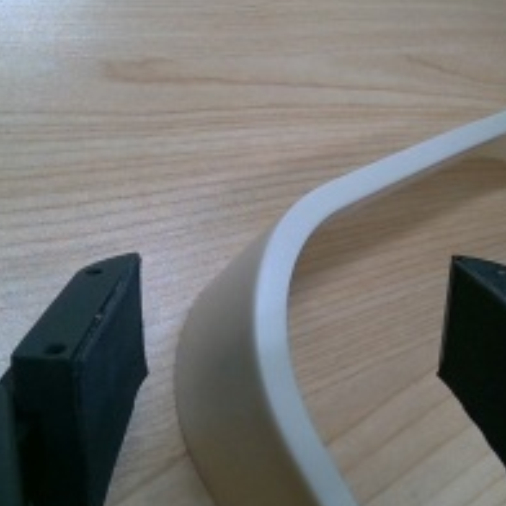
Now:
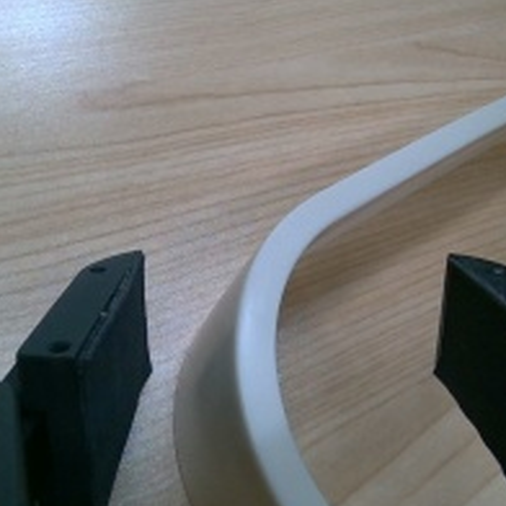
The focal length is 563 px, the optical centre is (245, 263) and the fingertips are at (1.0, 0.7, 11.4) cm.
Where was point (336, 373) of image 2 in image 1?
[316, 344]
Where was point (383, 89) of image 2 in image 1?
[375, 94]
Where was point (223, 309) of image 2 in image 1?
[231, 281]
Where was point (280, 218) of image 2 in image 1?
[285, 202]
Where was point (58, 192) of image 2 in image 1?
[80, 153]
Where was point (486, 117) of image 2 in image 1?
[468, 133]
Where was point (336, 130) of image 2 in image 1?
[331, 127]
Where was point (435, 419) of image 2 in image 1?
[396, 392]
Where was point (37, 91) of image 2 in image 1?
[64, 54]
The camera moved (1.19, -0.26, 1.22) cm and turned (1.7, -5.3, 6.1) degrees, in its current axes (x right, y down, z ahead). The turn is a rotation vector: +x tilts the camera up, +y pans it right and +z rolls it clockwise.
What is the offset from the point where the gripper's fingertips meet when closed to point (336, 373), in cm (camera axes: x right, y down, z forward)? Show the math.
Same point in image 1: (316, 344)
Lens distortion: small
Without the rotation = (316, 344) rotated by (-1.7, 5.3, -6.1) degrees = (379, 352)
Parallax in x = 379 - 336 = 43 px
Pixels from centre = 379 - 245 = 134 px
Depth = (focal length * move right - pixels from centre * move ahead) / parallax = (563 * 1.19 - 134 * 1.22) / 43 = (669.97 - 163.48) / 43 = 506.49 / 43 = 11.8 cm
Right of the camera = (x - centre x) * depth / focal length = (336 - 245) * 11.8 / 563 = 1.9 cm
Down from the camera = (y - centre y) * depth / focal length = (373 - 263) * 11.8 / 563 = 2.3 cm
Offset = (right, down, depth) - fingertips = (1.9, 2.3, 11.8) - (1.0, 0.7, 11.4) = (0.9, 1.6, 0.4) cm
Between the fingers? maybe
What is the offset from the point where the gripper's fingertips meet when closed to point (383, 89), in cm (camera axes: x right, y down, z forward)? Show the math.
Same point in image 1: (375, 94)
Lens distortion: small
Without the rotation = (375, 94) rotated by (-1.7, 5.3, -6.1) degrees = (411, 92)
Parallax in x = 411 - 383 = 28 px
Pixels from centre = 411 - 245 = 166 px
Depth = (focal length * move right - pixels from centre * move ahead) / parallax = (563 * 1.19 - 166 * 1.22) / 28 = (669.97 - 202.52) / 28 = 467.45 / 28 = 16.7 cm
Right of the camera = (x - centre x) * depth / focal length = (383 - 245) * 16.7 / 563 = 4.1 cm
Down from the camera = (y - centre y) * depth / focal length = (89 - 263) * 16.7 / 563 = -5.2 cm
Offset = (right, down, depth) - fingertips = (4.1, -5.2, 16.7) - (1.0, 0.7, 11.4) = (3.1, -5.9, 5.3) cm
Between the fingers? no
